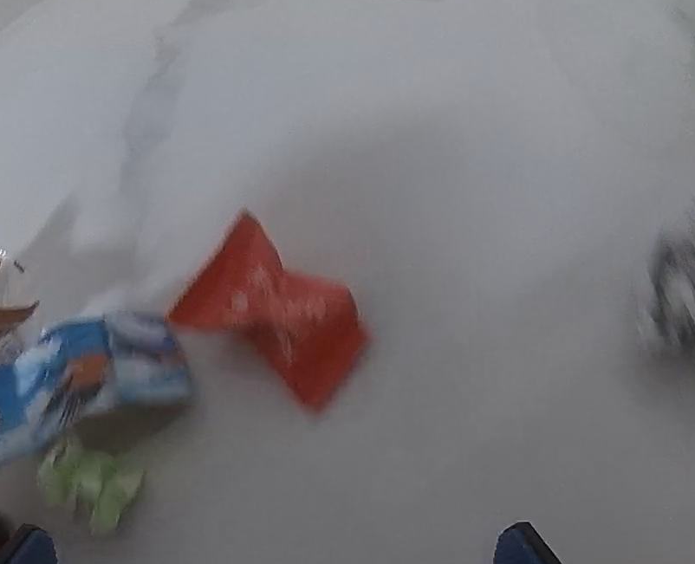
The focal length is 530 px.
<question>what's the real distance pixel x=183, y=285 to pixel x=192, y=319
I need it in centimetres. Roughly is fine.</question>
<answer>5</answer>
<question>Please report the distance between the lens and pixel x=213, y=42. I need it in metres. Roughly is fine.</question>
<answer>0.38</answer>
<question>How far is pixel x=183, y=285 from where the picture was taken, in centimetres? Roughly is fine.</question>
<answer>25</answer>
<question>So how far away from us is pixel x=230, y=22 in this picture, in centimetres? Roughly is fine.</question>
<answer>39</answer>
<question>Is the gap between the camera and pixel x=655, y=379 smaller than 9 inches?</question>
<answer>yes</answer>
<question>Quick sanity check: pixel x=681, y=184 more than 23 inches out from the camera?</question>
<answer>no</answer>
